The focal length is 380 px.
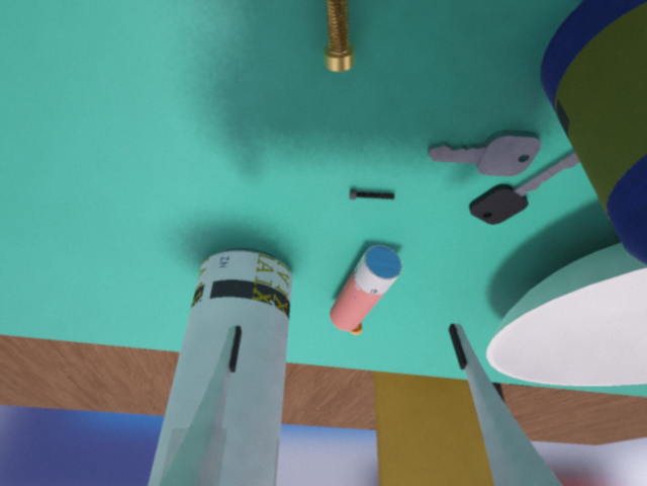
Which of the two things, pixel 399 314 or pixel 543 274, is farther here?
pixel 399 314

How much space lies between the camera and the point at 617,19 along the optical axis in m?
0.095

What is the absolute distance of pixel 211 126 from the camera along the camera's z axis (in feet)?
0.469

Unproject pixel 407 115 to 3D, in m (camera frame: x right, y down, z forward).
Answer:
(0.030, -0.045, 0.137)

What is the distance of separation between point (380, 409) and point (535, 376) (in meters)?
1.360

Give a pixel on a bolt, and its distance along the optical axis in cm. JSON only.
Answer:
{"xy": [370, 194], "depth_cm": 16.8}

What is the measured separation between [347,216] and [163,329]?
0.670 ft

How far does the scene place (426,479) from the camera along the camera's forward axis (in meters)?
1.404

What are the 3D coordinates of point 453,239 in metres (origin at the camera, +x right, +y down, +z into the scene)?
(0.067, -0.002, 0.198)

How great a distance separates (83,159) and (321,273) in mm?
133

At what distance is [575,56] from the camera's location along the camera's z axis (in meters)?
0.103

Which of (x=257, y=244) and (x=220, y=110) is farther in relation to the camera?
(x=257, y=244)

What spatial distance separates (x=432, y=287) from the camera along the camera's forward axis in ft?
0.788

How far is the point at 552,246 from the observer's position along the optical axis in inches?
7.93

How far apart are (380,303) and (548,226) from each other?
0.371 feet

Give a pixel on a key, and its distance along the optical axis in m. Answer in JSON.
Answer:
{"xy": [492, 153], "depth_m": 0.146}

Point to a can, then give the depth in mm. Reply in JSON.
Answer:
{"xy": [260, 370], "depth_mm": 174}

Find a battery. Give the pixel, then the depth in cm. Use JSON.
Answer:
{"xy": [365, 287], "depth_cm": 20.2}

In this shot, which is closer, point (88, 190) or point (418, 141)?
point (418, 141)

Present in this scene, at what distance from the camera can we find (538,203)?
0.174 meters

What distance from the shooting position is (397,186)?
0.167 meters
